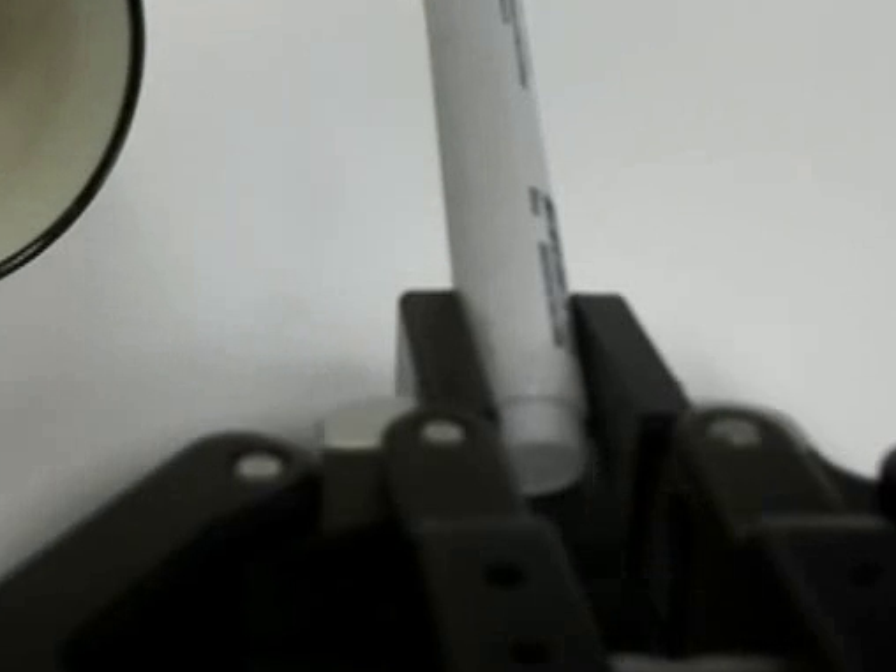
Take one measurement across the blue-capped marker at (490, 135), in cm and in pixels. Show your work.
Real span ≈ 1.4 cm
Opposite edges: (438, 143), (541, 128)
Span in the image = √((541 − 438)² + (143 − 128)²) = 104 px
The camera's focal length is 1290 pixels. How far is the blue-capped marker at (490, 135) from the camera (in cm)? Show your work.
Distance from the camera = focal length × real span ÷ span in the image = 1290 × 1.4 ÷ 104 = 17.4 cm
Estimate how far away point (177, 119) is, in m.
0.35
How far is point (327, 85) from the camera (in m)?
0.37
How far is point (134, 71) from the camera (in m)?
0.24
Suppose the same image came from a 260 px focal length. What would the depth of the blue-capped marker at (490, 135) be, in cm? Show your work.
Distance from the camera = focal length × real span ÷ span in the image = 260 × 1.4 ÷ 104 = 3.5 cm
